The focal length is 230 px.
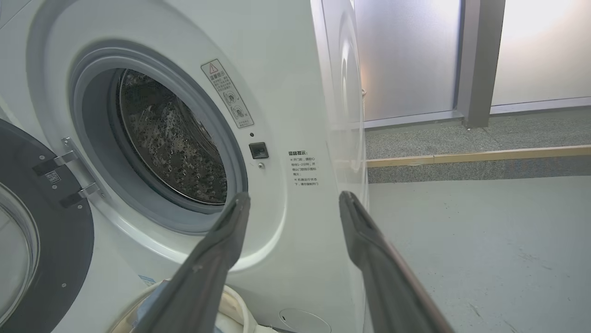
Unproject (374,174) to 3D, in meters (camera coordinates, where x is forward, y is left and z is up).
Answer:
(0.922, -0.331, -0.036)

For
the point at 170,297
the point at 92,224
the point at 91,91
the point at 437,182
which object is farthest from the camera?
the point at 437,182

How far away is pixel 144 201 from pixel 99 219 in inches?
5.97

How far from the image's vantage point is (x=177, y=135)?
65.5 cm

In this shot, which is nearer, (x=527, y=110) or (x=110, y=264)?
(x=110, y=264)

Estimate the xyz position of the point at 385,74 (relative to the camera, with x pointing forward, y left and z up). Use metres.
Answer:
(1.068, -0.439, 0.432)

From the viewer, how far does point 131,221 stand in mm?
484

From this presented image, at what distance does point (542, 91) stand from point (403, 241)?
93.9 cm

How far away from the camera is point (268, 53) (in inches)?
8.23

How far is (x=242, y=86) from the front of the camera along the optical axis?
0.249 metres

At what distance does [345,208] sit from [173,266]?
52.6cm

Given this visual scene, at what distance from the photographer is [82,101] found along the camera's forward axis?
1.132 ft

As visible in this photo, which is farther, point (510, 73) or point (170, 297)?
point (510, 73)

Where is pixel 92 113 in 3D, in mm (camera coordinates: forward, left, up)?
(371, 336, 88)

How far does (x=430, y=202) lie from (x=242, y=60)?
810 millimetres

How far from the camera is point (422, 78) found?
40.85 inches

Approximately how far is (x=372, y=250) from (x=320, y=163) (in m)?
0.182

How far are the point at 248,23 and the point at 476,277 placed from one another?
28.17 inches

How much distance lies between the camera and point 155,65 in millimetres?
268

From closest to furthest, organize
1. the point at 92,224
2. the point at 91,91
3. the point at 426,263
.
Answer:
the point at 91,91 < the point at 92,224 < the point at 426,263

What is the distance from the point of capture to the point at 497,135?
85.4 centimetres

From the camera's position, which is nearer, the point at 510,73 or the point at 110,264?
the point at 110,264

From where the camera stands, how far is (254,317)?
50.5 centimetres
